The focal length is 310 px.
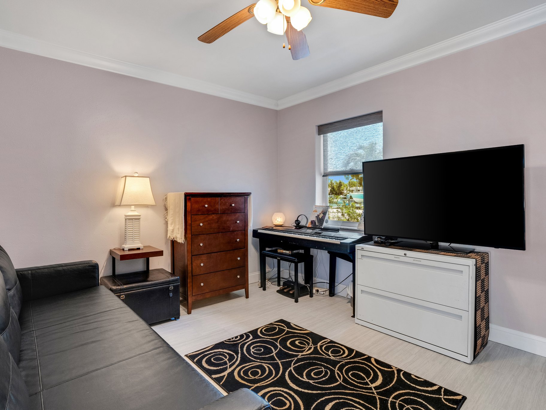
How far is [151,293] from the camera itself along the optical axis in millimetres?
2778

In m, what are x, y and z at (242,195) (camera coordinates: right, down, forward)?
(-0.34, -0.11, 3.51)

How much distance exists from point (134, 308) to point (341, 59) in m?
3.04

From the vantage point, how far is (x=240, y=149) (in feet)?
13.4

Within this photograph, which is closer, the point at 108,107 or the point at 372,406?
the point at 372,406

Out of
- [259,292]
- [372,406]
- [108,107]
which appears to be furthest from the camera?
[259,292]

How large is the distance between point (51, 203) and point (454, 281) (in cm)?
337

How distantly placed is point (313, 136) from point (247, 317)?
2340 mm

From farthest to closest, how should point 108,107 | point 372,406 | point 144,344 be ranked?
point 108,107, point 372,406, point 144,344

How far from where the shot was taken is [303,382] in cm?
200

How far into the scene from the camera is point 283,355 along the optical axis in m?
2.32

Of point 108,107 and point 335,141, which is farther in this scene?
point 335,141

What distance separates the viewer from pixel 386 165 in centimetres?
285

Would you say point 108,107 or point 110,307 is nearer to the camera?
point 110,307

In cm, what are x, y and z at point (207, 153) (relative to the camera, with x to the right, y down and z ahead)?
(-80, -63, 376)

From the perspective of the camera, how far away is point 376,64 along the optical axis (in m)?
3.24

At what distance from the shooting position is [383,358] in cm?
230

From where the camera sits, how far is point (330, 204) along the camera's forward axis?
3981mm

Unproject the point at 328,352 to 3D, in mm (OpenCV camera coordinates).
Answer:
(419, 1113, 2366)

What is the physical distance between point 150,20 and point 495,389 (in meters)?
3.44

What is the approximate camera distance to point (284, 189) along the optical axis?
14.5 feet

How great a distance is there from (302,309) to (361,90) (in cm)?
246

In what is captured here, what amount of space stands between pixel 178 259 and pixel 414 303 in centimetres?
232
